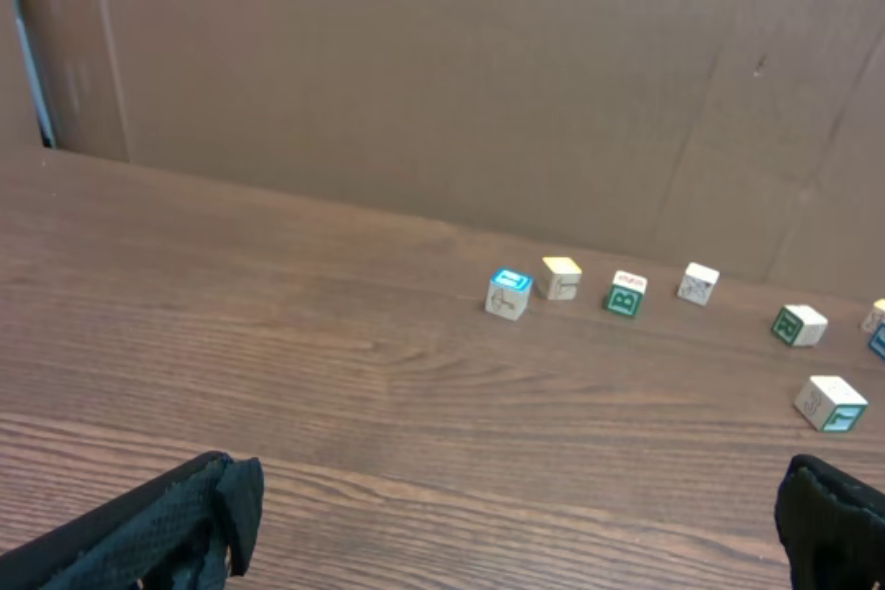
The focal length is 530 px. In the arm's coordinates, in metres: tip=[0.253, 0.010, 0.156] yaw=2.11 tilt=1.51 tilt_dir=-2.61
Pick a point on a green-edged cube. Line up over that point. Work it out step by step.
Green-edged cube: at (630, 284)
Spot straight below the gripper: below the image
Offset right in the image ~ 0.149 m
Offset up in the image ~ 0.371 m
Image right, in the arm's axes = (cos(yaw), sin(yaw)) = (cos(2.11), sin(2.11)) = (-0.513, 0.858)
Image up, in the arm's axes = (-sin(yaw), cos(yaw)) = (-0.858, -0.513)
Move = offset right * image right + offset up * image up = 0.149 * (-0.513, 0.858) + 0.371 * (-0.858, -0.513) = (-0.395, -0.062) m
New position = tip + move = (0.253, 0.010) + (-0.395, -0.062) = (-0.142, -0.052) m
Length of the move = sqrt((-0.395)**2 + (-0.062)**2) = 0.400 m
Lined up to begin with (within 0.02 m)? 0.400 >= 0.02, so no
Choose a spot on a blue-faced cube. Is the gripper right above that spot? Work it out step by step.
Blue-faced cube: at (830, 402)
Spot straight below the gripper: below the image
Offset right in the image ~ 0.276 m
Offset up in the image ~ 0.238 m
Image right, in the arm's axes = (cos(yaw), sin(yaw)) = (cos(2.11), sin(2.11)) = (-0.513, 0.858)
Image up, in the arm's axes = (-sin(yaw), cos(yaw)) = (-0.858, -0.513)
Move = offset right * image right + offset up * image up = 0.276 * (-0.513, 0.858) + 0.238 * (-0.858, -0.513) = (-0.346, 0.115) m
New position = tip + move = (0.253, 0.010) + (-0.346, 0.115) = (-0.093, 0.125) m
Length of the move = sqrt((-0.346)**2 + 0.115**2) = 0.365 m
Lined up (within 0.02 m)? 0.365 >= 0.02, so no
